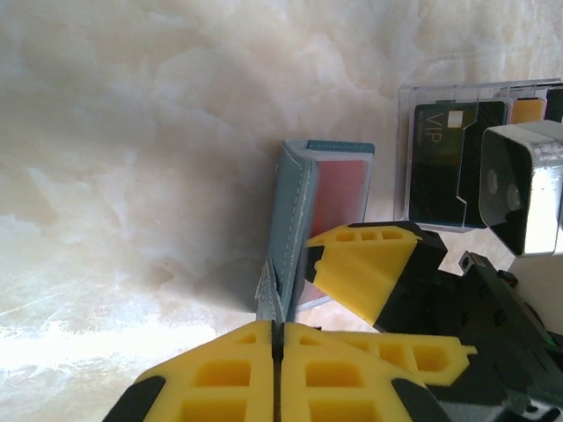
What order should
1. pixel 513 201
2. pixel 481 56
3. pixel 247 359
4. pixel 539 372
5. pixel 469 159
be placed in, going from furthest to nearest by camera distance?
pixel 481 56 → pixel 469 159 → pixel 513 201 → pixel 539 372 → pixel 247 359

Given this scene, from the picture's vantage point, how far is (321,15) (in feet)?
0.604

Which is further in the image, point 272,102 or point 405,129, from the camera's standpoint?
point 405,129

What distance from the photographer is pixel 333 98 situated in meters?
0.203

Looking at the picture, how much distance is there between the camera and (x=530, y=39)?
0.368 metres

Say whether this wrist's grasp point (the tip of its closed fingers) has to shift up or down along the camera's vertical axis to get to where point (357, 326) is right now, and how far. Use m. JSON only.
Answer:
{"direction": "down", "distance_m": 0.055}

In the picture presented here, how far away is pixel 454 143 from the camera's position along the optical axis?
238 mm

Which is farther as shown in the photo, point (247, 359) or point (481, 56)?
point (481, 56)

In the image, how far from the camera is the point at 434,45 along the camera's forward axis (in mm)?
256

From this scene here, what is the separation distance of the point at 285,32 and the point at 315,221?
98mm

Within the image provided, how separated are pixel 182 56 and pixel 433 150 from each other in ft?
0.603

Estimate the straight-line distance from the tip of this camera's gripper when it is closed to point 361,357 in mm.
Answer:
29

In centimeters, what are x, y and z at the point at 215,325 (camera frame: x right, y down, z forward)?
(-3.2, 6.0, 18.4)

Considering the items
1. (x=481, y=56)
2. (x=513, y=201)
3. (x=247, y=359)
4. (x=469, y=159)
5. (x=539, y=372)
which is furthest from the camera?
(x=481, y=56)

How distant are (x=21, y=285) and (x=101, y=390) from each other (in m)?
0.061

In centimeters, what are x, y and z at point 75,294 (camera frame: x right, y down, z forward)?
(-8.0, 3.2, 13.7)

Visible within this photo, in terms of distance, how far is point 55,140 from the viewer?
0.122m

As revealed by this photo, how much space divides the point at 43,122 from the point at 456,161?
23.9 cm

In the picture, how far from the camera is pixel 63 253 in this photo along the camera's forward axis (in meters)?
0.131

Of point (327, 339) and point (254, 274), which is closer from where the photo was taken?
point (327, 339)

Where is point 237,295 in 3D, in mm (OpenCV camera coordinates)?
(-21, 45, 189)

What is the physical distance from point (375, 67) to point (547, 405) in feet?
0.635

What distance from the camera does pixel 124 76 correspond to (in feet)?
0.430

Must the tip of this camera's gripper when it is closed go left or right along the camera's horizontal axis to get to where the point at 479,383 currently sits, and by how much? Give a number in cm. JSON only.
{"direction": "right", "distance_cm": 5.7}

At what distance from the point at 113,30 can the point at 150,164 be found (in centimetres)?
5.1

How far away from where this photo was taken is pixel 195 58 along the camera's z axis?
0.147 m

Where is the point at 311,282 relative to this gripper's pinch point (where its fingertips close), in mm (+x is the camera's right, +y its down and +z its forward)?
(19, 3, 93)
